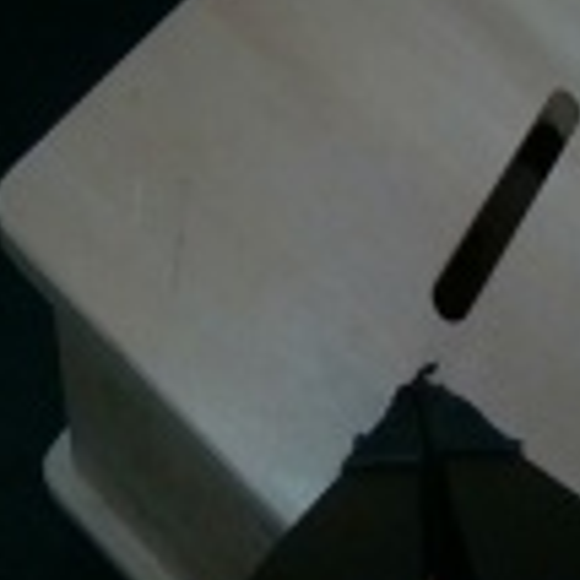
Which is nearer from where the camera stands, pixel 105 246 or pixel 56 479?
pixel 105 246

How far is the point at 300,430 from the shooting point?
0.16 meters

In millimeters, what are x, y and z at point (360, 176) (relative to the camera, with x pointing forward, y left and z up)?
(184, -16, 18)

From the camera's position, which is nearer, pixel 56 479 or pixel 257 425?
pixel 257 425

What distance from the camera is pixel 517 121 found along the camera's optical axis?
0.20 m

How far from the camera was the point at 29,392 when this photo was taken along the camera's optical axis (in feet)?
0.93

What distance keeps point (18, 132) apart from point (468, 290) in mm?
197

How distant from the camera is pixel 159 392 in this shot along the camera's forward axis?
0.16 meters

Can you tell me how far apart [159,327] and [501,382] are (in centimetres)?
6.8

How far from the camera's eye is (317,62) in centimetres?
19.5

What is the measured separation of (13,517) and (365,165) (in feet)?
0.49

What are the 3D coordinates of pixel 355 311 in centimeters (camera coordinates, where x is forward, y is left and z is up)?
(17.1, -1.3, -0.3)

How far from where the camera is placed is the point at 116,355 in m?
0.17

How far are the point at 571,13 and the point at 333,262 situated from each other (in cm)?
8.8

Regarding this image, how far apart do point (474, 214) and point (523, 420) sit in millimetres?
37

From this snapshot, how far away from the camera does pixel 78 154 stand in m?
0.18

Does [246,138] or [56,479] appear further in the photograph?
[56,479]

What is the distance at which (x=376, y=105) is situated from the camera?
192mm

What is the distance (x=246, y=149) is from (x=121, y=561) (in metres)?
0.12

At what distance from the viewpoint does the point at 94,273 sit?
0.17 m

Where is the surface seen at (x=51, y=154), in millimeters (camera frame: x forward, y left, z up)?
(182, 49, 21)
